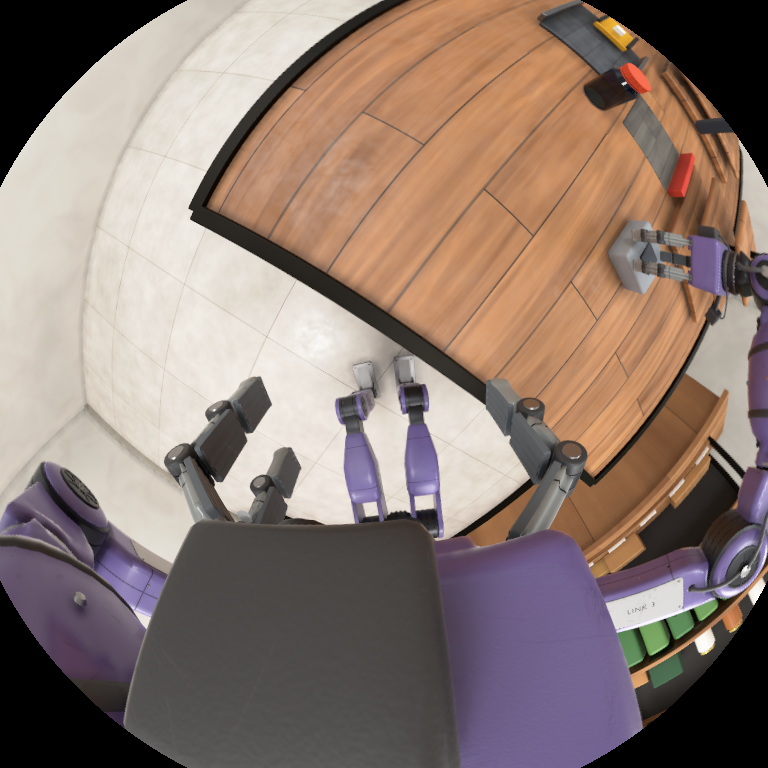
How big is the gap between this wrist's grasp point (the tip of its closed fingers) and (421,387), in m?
0.679

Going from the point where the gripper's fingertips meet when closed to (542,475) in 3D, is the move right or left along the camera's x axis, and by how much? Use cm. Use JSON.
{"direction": "right", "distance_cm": 6.9}

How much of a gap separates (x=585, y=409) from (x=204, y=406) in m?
1.857

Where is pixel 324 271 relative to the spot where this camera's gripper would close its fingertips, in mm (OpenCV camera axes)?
(-85, -182, 198)

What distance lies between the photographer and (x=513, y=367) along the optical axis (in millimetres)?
426

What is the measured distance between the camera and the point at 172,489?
1.667 meters

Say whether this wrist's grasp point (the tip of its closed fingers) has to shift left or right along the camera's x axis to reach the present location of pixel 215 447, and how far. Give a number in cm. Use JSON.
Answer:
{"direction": "left", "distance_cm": 6.9}

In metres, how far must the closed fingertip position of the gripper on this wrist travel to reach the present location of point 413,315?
0.265

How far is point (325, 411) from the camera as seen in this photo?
1405 millimetres

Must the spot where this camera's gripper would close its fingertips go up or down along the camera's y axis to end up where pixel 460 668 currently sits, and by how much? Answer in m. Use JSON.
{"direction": "down", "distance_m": 0.021}

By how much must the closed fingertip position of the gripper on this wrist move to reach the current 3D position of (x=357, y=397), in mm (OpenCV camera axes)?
(-83, 26, 675)

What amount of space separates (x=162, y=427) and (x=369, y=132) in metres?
2.197

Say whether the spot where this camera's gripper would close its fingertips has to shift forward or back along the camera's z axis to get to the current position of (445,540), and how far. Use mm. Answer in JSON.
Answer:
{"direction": "back", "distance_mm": 107}

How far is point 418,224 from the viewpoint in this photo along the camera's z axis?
322mm

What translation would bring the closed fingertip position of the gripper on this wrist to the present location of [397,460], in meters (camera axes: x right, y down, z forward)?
(0.087, 0.462, 1.425)

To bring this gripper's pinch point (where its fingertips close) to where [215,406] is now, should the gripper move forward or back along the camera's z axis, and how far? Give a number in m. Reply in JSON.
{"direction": "back", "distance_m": 0.042}

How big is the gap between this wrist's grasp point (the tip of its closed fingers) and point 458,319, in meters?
0.288

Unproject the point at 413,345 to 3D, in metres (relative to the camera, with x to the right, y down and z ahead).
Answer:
(0.045, -0.059, 0.391)

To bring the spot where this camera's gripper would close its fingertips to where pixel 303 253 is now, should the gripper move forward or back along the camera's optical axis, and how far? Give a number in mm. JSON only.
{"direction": "forward", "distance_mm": 184}

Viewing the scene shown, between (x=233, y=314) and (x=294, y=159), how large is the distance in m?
1.081
